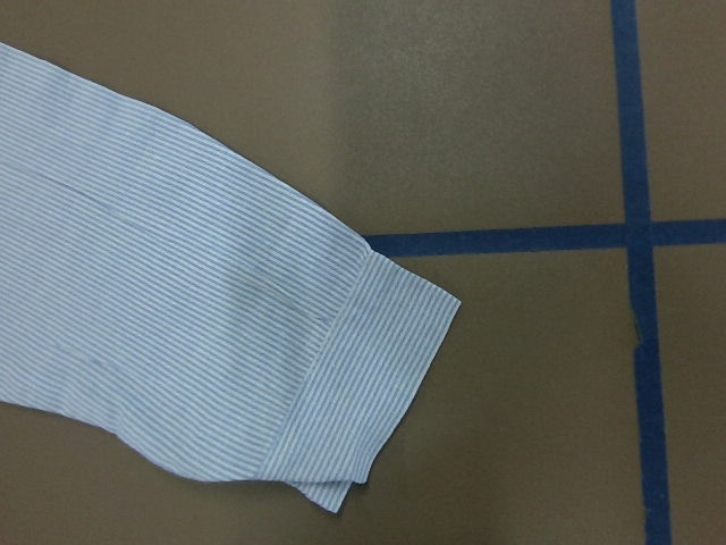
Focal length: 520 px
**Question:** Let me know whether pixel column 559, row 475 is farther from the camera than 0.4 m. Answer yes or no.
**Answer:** No.

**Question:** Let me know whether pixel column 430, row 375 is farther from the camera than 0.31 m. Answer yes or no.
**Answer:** No.

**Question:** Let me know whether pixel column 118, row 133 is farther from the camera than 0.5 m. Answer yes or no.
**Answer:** No.

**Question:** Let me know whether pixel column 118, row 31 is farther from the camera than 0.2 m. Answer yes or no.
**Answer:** Yes.

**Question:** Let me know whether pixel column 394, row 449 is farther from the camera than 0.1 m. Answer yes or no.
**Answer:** Yes.

